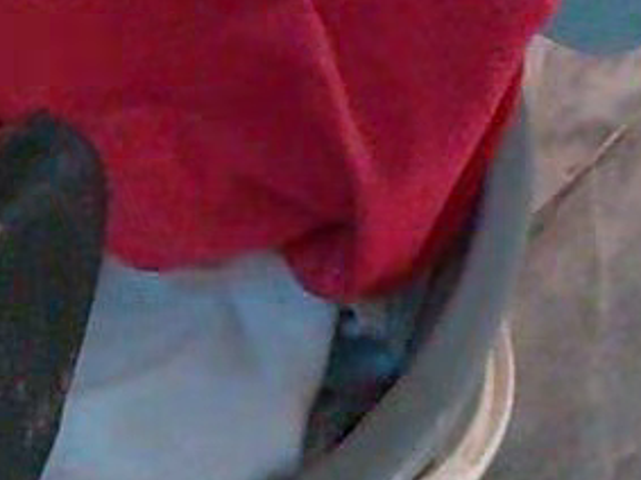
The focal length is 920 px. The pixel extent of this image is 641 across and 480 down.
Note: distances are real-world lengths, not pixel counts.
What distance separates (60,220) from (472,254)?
0.152 m

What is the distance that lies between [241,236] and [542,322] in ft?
2.295

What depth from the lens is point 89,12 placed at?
0.748 feet

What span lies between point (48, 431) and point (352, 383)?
164 millimetres

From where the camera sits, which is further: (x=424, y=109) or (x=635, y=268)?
(x=635, y=268)

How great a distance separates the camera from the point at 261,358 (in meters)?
0.233

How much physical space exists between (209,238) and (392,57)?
0.219 ft

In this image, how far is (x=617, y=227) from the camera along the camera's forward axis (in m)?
0.937

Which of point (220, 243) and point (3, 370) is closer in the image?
point (3, 370)

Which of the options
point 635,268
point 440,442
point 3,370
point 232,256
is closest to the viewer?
point 3,370

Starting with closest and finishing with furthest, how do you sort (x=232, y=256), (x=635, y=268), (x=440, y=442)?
(x=440, y=442), (x=232, y=256), (x=635, y=268)

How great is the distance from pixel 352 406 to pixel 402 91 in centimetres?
8.3

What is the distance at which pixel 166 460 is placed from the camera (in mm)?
216

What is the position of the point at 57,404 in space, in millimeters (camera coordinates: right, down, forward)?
(-25, 15, 89)

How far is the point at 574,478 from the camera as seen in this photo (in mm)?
822

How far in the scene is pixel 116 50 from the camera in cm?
22.9

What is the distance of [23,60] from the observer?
0.225 meters

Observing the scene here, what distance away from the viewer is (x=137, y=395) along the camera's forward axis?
8.75 inches

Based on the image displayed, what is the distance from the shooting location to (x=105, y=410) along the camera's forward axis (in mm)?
219

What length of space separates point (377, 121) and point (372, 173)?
16 millimetres

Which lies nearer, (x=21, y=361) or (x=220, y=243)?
(x=21, y=361)

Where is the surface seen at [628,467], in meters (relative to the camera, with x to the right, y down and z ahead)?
(0.272, 0.198, 0.829)

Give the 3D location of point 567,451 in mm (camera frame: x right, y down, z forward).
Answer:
(220, 185, 834)
